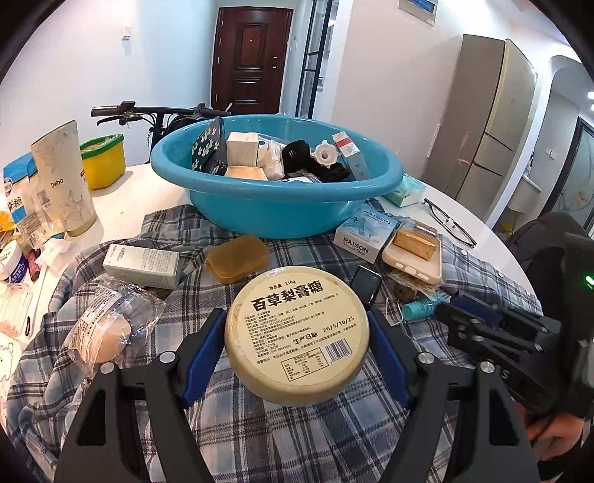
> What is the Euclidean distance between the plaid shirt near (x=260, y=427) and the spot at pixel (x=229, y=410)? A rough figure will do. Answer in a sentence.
The actual distance between the plaid shirt near (x=260, y=427) and the spot at pixel (x=229, y=410) is close to 26 millimeters.
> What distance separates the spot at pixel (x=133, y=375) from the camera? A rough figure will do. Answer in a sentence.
Looking through the camera, the spot at pixel (x=133, y=375) is about 61 millimeters away.
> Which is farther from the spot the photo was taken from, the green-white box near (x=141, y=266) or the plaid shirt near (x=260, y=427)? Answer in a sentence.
Of the two, the green-white box near (x=141, y=266) and the plaid shirt near (x=260, y=427), the farther is the green-white box.
